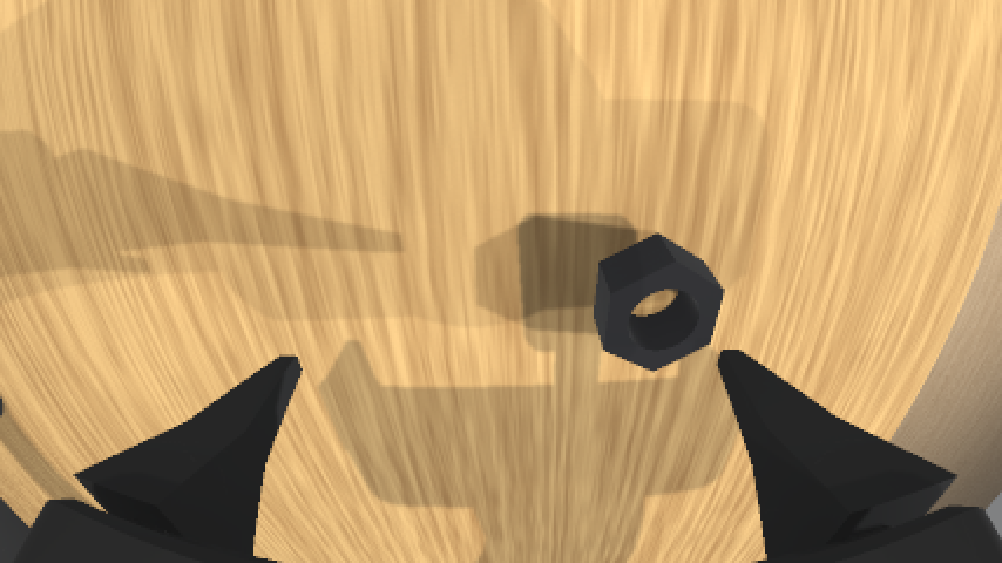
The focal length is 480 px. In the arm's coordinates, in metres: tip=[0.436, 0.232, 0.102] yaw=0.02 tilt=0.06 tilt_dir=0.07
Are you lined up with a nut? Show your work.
Nut: pixel (665, 324)
Going straight down, the gripper lands at: (501, 283)
Error right in the picture ≈ 0.048 m
Error up in the picture ≈ -0.013 m
Picture right, in the arm's axes = (cos(yaw), sin(yaw)) = (cos(0.02), sin(0.02)) = (1.000, 0.020)
Picture up, in the arm's axes = (-sin(yaw), cos(yaw)) = (-0.020, 1.000)
Move = error right × picture right + error up × picture up = 0.048 × (1.000, 0.020) + (-0.013) × (-0.020, 1.000) = (0.048, -0.012) m
Target = tip + move = (0.436, 0.232) + (0.048, -0.012) = (0.484, 0.220) m
Length of the move = √(0.048² + (-0.012)²) = 0.049 m
Lined up (within 0.02 m)? 0.049 ≥ 0.02, so no
